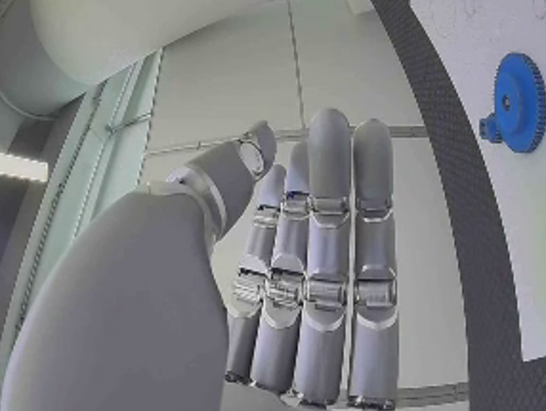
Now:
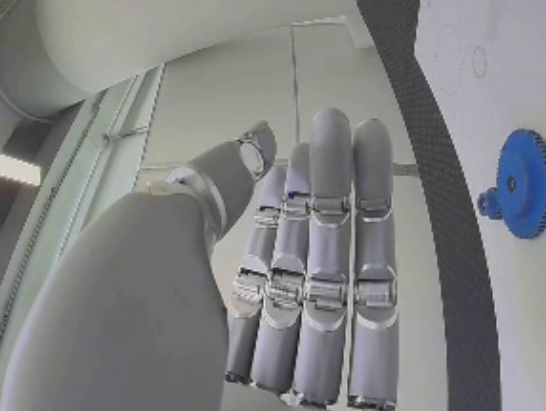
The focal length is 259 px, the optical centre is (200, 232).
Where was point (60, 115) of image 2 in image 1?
[61, 111]
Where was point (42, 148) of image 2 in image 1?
[47, 145]
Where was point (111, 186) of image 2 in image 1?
[117, 177]
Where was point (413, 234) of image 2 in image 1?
[421, 193]
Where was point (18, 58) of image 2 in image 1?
[16, 59]
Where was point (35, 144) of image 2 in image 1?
[39, 141]
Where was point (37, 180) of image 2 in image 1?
[44, 176]
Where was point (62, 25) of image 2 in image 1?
[58, 21]
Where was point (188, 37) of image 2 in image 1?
[185, 18]
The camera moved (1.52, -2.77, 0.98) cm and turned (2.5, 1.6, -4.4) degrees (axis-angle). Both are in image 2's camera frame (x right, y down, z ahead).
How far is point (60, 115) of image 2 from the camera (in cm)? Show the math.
In image 1: (61, 111)
Lens distortion: too large to triangulate
Estimated depth ≈ 173.6 cm
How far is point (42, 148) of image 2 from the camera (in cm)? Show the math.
In image 1: (47, 145)
Lens distortion: too large to triangulate
Estimated depth ≈ 160.2 cm
